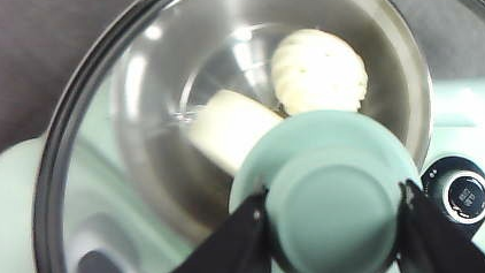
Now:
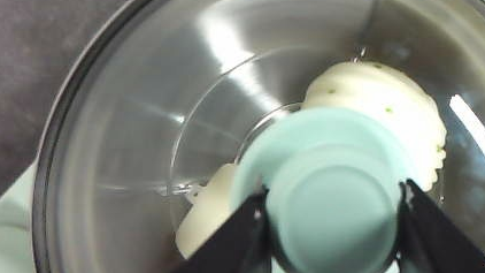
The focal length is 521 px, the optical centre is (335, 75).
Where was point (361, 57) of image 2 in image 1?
[308, 19]
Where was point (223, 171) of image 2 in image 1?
[215, 89]
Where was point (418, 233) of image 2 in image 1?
on the gripper
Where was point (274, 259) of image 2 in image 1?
moved
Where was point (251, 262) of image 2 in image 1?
on the gripper
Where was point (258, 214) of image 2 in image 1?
on the gripper
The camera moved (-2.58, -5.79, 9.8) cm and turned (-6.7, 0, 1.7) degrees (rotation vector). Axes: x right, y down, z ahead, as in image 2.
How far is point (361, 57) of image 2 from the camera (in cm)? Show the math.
Match in image 1: (308, 19)
Lens distortion: small
Without the rotation = (308, 19) rotated by (6.7, 0, -1.7) degrees = (305, -43)
Disparity in y = -43 − 57 = -100 px
Pixels from centre = -43 − 75 = -118 px
Depth = (focal length × move down − pixels from centre × move ahead) ÷ disparity = (521 × (-5.79) − (-118) × 9.8) ÷ (-100) = (-3016.59 − (-1156.4)) ÷ (-100) = -1860.19 ÷ (-100) = 18.6 cm
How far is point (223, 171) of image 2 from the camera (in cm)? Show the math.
Match in image 1: (215, 89)
Lens distortion: small
Without the rotation = (215, 89) rotated by (6.7, 0, -1.7) degrees = (214, 32)
Disparity in y = 32 − 171 = -139 px
Pixels from centre = 32 − 75 = -43 px
Depth = (focal length × move down − pixels from centre × move ahead) ÷ disparity = (521 × (-5.79) − (-43) × 9.8) ÷ (-139) = (-3016.59 − (-421.4)) ÷ (-139) = -2595.19 ÷ (-139) = 18.7 cm
